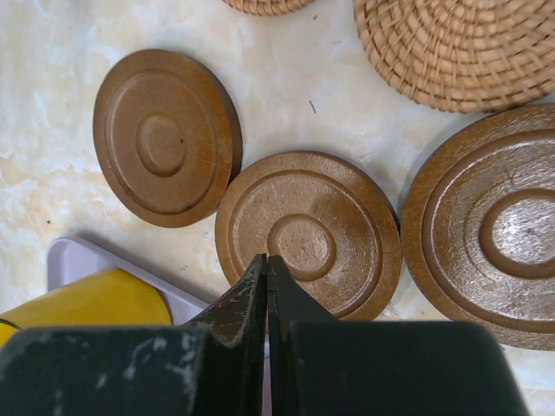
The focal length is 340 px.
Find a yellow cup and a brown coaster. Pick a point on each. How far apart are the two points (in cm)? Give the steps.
Yellow cup: at (107, 298), depth: about 22.2 cm
Brown coaster: at (166, 130), depth: about 21.1 cm
Difference across the image: about 11.6 cm
Depth difference = 22.2 - 21.1 = 1.1 cm
Total distance = sqrt(difference across the image^2 + depth difference^2) = sqrt(11.6^2 + 1.1^2) = 11.7 cm
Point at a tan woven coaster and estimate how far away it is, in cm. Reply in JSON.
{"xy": [457, 55], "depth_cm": 14.2}
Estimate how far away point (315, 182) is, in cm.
17.8
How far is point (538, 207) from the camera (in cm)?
14.7
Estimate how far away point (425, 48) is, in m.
0.14
